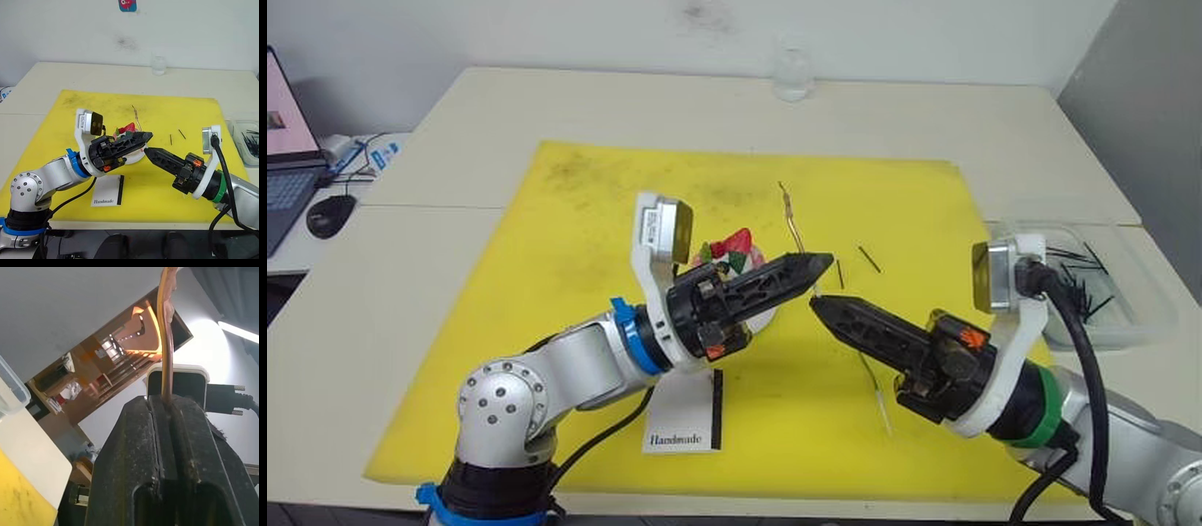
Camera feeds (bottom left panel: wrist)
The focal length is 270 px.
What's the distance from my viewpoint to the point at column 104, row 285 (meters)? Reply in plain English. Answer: In camera coordinates, the point at column 104, row 285 has a depth of 0.890 m.
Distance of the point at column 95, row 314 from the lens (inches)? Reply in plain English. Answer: Relative to the camera, the point at column 95, row 314 sits at a depth of 38.5 in.
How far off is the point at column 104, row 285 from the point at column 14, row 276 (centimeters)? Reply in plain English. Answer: The segment joining the point at column 14, row 276 and the point at column 104, row 285 has a length of 29.0 cm.
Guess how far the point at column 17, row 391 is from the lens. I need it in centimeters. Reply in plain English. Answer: The point at column 17, row 391 sits 51.4 cm from the camera.
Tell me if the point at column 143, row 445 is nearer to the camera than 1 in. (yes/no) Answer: no
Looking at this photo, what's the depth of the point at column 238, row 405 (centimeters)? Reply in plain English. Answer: The distance from the camera to the point at column 238, row 405 is 18.6 cm.
